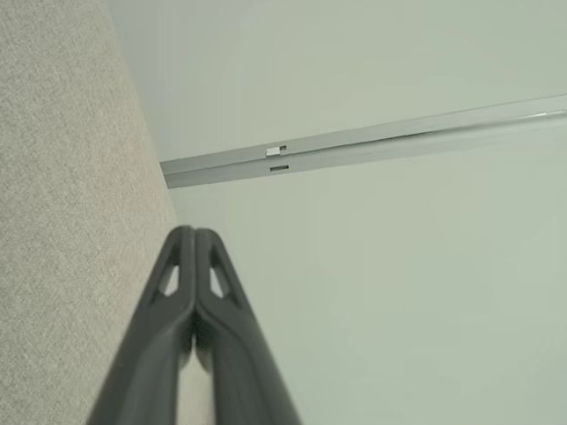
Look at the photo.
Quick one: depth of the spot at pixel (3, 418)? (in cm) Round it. ~15 cm
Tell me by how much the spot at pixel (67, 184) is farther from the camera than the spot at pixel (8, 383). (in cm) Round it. ~6 cm
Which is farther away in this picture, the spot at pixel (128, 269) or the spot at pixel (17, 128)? the spot at pixel (128, 269)
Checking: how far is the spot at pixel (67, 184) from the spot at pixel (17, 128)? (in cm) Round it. ~5 cm
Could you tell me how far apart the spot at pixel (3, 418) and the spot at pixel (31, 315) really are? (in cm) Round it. ~4 cm
